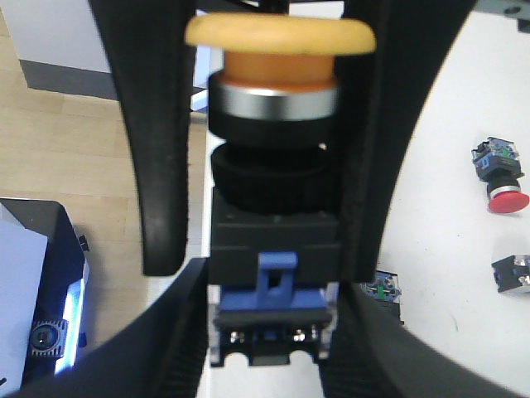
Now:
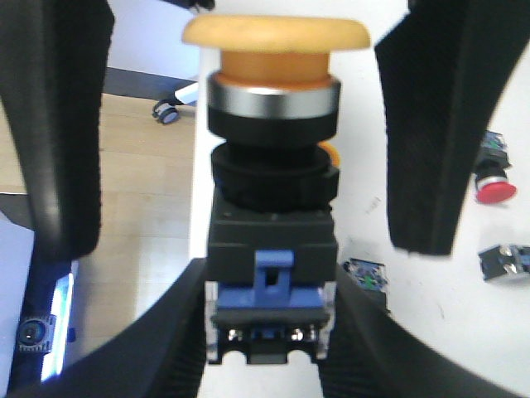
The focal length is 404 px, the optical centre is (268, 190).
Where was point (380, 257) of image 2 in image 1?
[393, 267]
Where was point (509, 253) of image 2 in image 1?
[524, 264]
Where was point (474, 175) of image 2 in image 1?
[484, 183]
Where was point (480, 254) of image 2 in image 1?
[494, 265]
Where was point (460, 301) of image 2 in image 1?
[473, 312]
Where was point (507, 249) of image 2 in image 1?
[521, 260]
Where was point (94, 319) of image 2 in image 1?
[105, 324]
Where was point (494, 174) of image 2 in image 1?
[507, 183]
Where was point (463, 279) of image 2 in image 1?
[477, 290]
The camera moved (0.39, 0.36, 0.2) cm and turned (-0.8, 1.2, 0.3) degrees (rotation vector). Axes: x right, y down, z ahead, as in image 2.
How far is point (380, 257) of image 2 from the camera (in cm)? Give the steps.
In image 1: (393, 267)
Lens distortion: small
Corrected for the turn = (393, 267) rotated by (0.8, -1.2, -0.3) degrees = (384, 260)
Shift in x = 384 - 380 = 4 px, too small to triangulate
Depth by eye: about 38.1 cm
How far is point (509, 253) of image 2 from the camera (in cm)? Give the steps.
In image 1: (524, 264)
Lens distortion: small
Corrected for the turn = (524, 264) rotated by (0.8, -1.2, -0.3) degrees = (512, 256)
Shift in x = 512 - 509 = 3 px, too small to triangulate
Depth by eye: about 38.5 cm
